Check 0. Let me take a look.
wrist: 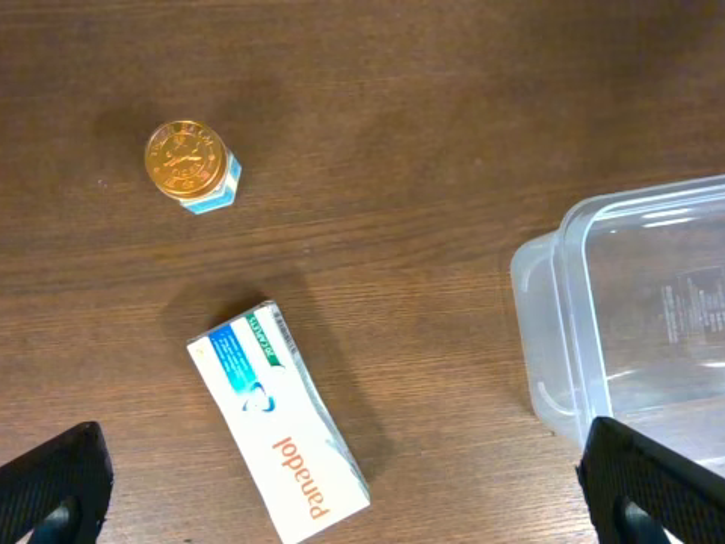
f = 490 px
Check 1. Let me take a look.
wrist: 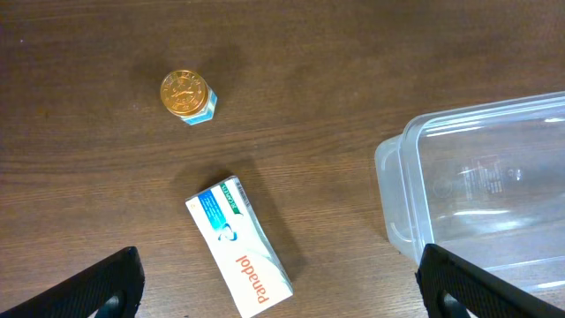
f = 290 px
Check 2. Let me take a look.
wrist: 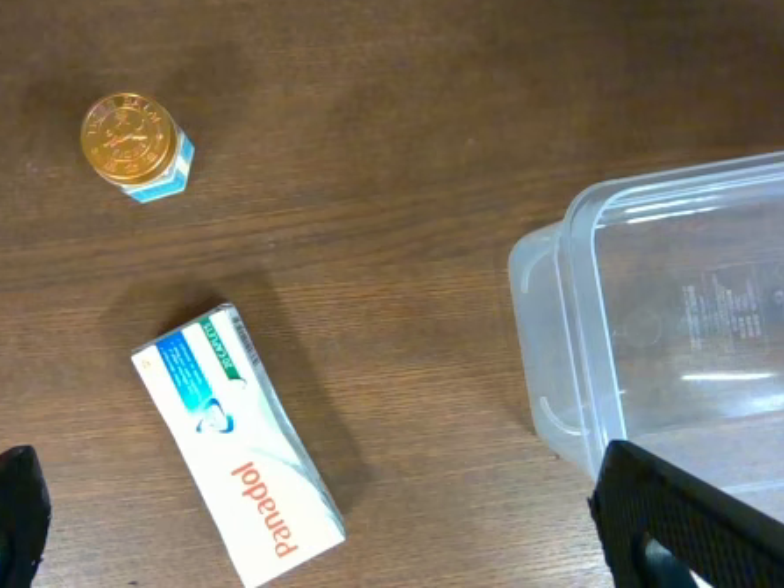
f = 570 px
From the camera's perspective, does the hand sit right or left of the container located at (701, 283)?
left
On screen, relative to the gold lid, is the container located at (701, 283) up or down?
down
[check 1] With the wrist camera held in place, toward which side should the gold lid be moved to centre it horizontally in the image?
right
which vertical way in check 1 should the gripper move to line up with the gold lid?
up
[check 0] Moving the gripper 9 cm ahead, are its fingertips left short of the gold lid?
yes
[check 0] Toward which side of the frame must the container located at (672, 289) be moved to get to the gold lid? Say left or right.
left
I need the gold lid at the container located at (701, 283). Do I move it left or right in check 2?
right
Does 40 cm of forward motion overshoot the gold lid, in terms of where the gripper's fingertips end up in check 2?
yes
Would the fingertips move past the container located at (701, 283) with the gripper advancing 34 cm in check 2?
yes
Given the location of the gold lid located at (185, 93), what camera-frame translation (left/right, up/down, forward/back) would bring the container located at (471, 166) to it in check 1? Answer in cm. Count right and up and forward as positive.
-28.0, 6.3, -5.6
